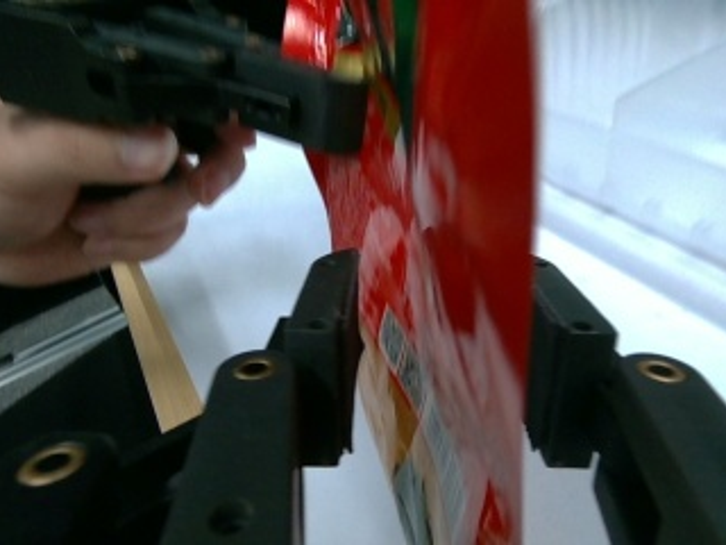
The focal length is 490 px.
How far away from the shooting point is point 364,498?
0.18 m

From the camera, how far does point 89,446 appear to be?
0.208 feet

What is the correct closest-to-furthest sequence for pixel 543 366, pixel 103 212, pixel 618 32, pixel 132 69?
1. pixel 543 366
2. pixel 132 69
3. pixel 103 212
4. pixel 618 32

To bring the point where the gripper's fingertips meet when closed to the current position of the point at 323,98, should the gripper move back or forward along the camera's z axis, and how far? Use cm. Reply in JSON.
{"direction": "forward", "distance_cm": 2.5}

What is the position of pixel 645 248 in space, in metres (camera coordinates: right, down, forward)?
(0.138, -0.012, 0.234)

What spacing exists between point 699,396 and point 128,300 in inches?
12.49

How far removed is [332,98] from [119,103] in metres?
0.06

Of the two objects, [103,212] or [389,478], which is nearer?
[389,478]

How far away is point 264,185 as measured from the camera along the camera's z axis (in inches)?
13.96

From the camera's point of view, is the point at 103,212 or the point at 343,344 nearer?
the point at 343,344

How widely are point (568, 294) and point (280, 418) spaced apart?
0.178 ft

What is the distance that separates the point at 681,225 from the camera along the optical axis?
0.723ft

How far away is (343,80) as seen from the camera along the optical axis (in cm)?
13.5

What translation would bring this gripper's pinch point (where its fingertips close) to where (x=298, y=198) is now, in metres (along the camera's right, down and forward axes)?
(-0.057, -0.058, 0.220)

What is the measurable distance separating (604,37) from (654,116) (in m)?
0.09

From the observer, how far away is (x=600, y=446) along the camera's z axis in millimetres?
75

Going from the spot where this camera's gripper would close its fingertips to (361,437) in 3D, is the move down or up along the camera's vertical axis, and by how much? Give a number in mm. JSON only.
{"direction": "down", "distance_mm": 57}

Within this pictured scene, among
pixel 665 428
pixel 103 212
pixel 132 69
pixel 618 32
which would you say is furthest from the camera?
pixel 618 32

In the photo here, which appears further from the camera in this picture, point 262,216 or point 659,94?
point 262,216

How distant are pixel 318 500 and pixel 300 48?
15.7 cm

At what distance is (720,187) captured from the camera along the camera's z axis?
19.3 cm

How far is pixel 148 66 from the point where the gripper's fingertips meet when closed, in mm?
100

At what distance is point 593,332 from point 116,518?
7.1 centimetres

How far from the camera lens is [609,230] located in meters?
0.25

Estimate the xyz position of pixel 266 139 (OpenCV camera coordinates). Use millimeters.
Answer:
(-78, -109, 408)

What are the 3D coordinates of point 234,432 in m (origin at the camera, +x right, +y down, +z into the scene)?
(-0.016, 0.020, 0.062)

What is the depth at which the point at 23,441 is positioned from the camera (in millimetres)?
330
